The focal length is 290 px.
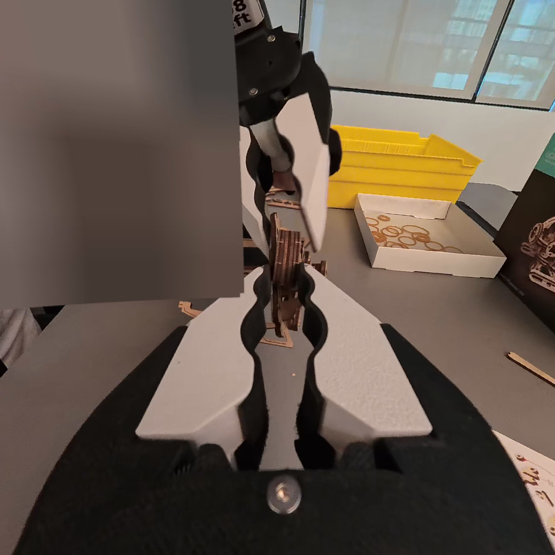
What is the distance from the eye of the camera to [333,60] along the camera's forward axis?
96.31 inches

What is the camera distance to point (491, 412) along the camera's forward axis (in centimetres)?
22.5

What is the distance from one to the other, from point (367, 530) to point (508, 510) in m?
0.027

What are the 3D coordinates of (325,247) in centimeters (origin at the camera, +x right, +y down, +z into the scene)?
(7.2, -4.2, 42.2)

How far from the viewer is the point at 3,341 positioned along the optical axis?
11.73 inches

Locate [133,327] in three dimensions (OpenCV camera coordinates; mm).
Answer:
(-137, 49, 282)

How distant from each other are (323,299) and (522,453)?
0.224m

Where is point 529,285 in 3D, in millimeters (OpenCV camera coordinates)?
(303, 10, 334)

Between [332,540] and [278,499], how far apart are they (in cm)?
1.2

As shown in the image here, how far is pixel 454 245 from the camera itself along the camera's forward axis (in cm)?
44.6

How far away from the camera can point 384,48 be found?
7.841 feet

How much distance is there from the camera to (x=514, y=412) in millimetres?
226

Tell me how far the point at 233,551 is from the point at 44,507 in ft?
0.120

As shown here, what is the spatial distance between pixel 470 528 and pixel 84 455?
0.237 feet

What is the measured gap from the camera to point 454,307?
1.082ft

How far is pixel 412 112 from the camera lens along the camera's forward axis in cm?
254.7

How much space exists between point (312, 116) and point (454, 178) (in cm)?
41.6

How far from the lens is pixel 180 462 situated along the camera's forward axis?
5.9 centimetres
